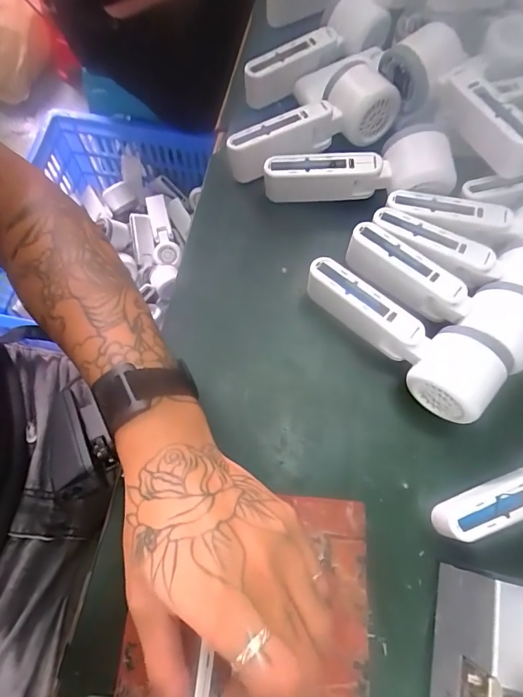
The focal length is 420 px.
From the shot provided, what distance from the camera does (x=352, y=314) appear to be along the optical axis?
339 mm

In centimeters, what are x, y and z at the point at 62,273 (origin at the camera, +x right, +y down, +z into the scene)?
(-13.8, -5.2, 29.2)

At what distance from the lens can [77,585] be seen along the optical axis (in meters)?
0.432

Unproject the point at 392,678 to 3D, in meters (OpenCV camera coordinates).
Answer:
(0.087, 0.219, 0.280)

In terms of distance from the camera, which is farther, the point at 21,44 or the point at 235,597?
the point at 21,44

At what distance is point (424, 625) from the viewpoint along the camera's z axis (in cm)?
29.0

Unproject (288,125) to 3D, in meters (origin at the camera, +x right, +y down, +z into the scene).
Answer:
(0.024, -0.196, 0.370)

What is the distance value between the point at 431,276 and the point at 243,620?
0.270 metres

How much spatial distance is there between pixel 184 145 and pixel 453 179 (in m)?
0.618

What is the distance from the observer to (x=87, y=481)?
0.260 meters

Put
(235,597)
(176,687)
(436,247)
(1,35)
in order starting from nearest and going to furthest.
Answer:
(235,597), (176,687), (436,247), (1,35)

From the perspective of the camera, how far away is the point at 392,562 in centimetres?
30.4

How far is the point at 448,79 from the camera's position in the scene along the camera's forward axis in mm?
340

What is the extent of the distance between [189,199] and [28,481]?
70.8 centimetres

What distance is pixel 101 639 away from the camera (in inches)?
11.09

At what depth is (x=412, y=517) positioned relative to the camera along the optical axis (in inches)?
12.27

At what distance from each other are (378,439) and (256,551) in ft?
0.519

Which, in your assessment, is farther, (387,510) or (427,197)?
(427,197)

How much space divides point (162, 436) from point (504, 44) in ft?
1.491

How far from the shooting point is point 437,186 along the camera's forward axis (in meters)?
0.358

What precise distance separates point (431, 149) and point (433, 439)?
237 millimetres

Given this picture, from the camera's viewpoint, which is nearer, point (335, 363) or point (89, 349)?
point (89, 349)

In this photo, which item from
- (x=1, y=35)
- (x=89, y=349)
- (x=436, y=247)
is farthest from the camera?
(x=1, y=35)
